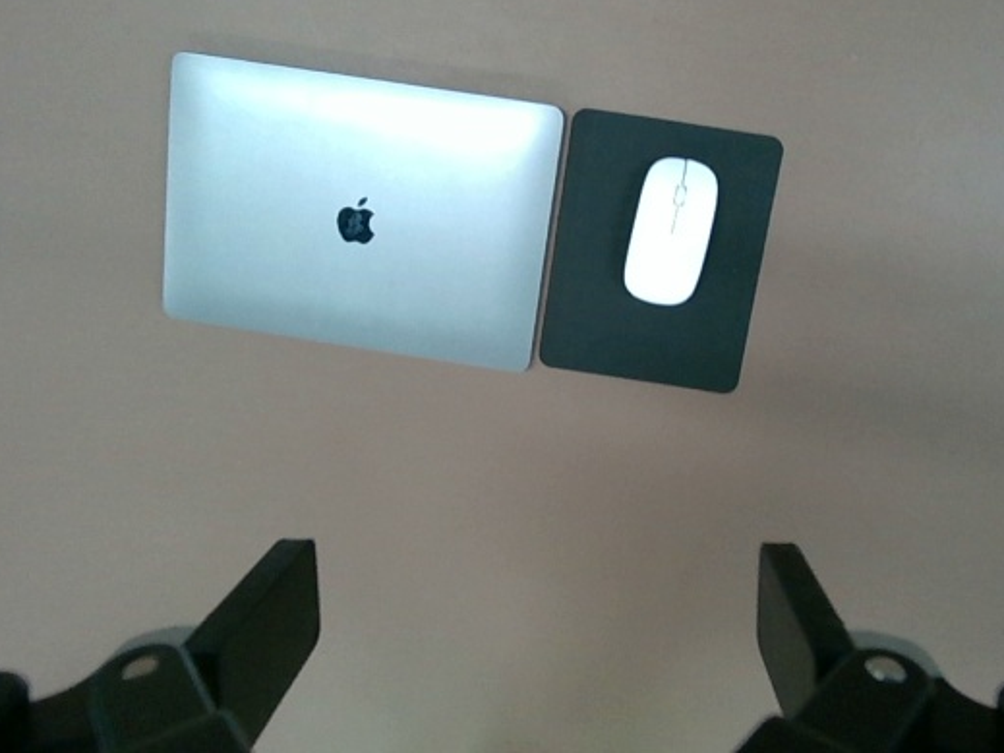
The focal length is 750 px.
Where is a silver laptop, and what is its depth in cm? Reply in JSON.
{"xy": [356, 211], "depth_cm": 59.2}
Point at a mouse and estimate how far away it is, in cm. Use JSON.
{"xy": [676, 215], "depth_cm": 57.8}
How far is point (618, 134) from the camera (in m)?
0.58
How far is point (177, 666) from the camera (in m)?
0.10
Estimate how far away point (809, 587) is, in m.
0.13
